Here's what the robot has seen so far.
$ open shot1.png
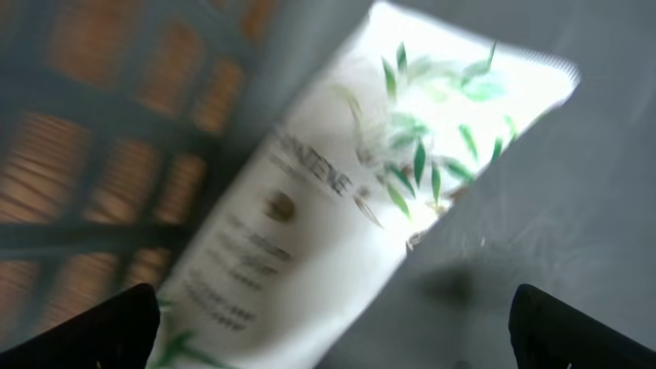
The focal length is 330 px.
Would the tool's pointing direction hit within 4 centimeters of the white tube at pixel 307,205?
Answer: Yep
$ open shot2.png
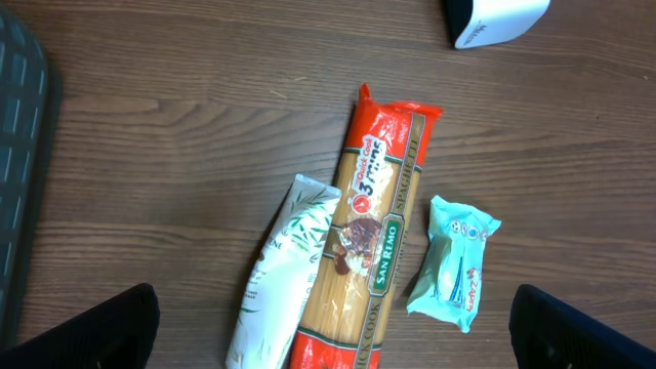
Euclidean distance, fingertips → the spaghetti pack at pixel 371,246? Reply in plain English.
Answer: Something like 22.7 centimeters.
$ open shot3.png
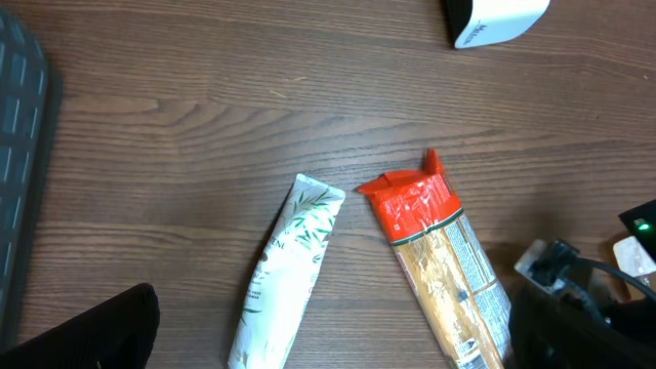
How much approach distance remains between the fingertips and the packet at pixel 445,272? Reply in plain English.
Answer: Estimated 19.1 centimeters.
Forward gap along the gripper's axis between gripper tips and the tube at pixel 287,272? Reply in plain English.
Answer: Approximately 15.8 centimeters.
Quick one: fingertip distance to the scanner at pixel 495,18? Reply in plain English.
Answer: 35.2 centimeters away.
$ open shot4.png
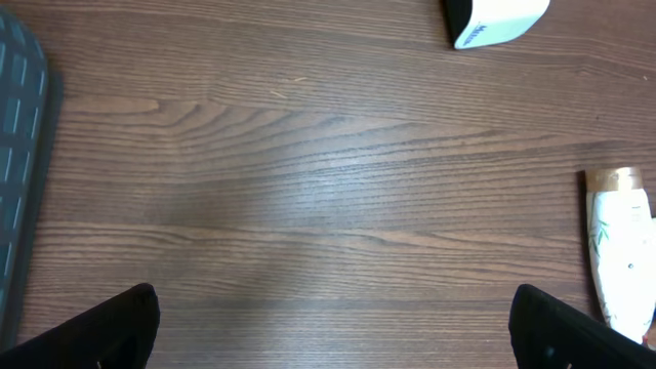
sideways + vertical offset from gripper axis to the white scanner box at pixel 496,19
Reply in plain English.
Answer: Move 16.7 centimeters to the right and 7.7 centimeters up to align with the white scanner box at pixel 496,19.
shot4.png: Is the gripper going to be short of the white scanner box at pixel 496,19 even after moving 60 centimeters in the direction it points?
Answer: Nope
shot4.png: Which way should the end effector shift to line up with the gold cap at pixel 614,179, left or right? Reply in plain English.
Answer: I'd say right.
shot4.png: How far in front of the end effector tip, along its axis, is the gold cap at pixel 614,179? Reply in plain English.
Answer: Approximately 25.3 centimeters.
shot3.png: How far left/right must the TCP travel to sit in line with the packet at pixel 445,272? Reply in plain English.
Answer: 11.6 centimeters to the right, more or less.
